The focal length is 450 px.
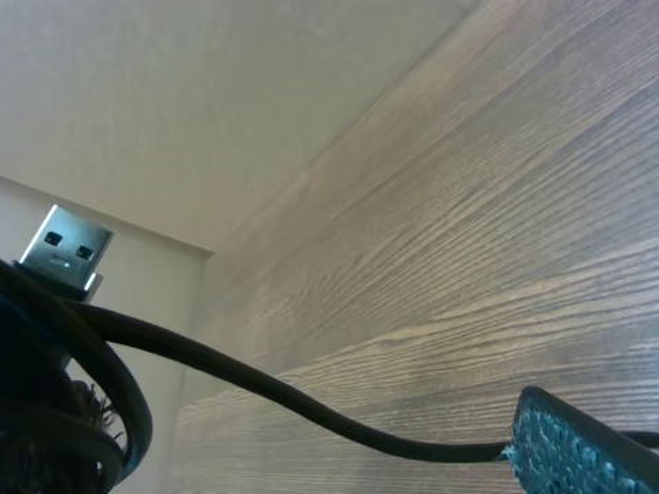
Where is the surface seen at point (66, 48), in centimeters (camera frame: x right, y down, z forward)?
(-37.7, -28.4, 61.9)

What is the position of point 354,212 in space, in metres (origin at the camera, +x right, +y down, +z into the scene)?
(0.035, -0.050, 0.632)

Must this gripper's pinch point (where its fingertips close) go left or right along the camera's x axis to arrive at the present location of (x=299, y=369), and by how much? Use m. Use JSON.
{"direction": "left", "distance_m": 0.039}

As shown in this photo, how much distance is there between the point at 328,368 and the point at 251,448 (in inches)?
8.27

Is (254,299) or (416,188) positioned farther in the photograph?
(254,299)

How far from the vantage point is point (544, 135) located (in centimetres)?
40.8

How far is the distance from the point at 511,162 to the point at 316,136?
39.4 cm

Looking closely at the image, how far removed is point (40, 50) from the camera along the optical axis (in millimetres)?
623

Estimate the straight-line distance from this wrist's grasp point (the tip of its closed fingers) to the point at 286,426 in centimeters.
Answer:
55.5

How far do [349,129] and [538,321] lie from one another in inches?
18.30

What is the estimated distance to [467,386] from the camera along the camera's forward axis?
1.282 ft

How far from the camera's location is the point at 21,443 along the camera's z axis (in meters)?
0.065

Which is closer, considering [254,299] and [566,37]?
[566,37]

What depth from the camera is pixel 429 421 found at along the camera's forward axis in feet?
1.354

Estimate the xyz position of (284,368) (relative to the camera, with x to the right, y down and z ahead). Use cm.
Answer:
(-6.6, 17.9, 65.8)

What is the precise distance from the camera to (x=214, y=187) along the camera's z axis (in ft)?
2.922

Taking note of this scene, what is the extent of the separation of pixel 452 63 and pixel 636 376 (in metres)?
0.409

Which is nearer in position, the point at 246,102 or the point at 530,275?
the point at 530,275

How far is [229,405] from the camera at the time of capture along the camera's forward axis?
0.774 metres

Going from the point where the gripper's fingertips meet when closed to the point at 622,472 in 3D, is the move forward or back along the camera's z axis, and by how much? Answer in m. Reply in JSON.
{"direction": "back", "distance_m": 0.031}

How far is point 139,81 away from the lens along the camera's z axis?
2.193 ft

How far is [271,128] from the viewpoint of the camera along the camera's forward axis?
29.25 inches

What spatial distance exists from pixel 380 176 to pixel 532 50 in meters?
0.230

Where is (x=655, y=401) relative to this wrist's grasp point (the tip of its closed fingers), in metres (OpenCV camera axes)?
(0.203, 0.060, 0.183)

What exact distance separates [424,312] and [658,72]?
10.90 inches

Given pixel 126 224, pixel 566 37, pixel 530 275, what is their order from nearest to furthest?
pixel 530 275
pixel 566 37
pixel 126 224

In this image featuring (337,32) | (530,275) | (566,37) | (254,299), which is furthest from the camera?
(254,299)
